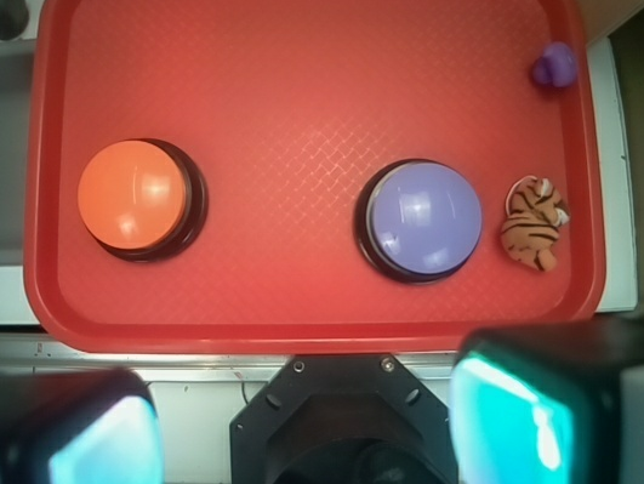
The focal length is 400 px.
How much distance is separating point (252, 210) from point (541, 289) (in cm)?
21.8

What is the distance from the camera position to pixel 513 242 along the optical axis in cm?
28.3

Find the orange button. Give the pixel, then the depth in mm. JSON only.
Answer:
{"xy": [134, 194], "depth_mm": 245}

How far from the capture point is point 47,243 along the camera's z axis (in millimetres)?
271

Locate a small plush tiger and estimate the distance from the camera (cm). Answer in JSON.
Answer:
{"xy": [534, 222], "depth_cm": 28.2}

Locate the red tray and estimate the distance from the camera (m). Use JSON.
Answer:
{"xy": [305, 85], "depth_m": 0.297}

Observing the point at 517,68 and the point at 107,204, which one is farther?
the point at 517,68

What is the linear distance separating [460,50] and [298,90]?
12.8 centimetres

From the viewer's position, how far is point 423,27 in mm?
304

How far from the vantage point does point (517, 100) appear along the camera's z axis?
30.2 centimetres

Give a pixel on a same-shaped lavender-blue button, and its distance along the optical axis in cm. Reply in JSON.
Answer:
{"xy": [427, 215], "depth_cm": 25.6}

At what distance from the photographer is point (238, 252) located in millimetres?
285

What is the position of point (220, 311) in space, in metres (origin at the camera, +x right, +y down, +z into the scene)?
(-0.072, 0.049, 0.280)

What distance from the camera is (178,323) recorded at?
278mm

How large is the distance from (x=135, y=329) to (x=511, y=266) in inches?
10.73

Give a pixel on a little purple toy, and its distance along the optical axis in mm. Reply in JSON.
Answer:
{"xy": [554, 67], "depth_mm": 286}

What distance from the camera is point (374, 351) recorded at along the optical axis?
10.67 inches

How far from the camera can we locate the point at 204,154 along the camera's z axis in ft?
0.950

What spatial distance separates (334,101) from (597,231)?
0.214 m

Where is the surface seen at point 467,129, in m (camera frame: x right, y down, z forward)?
(0.108, -0.084, 0.299)
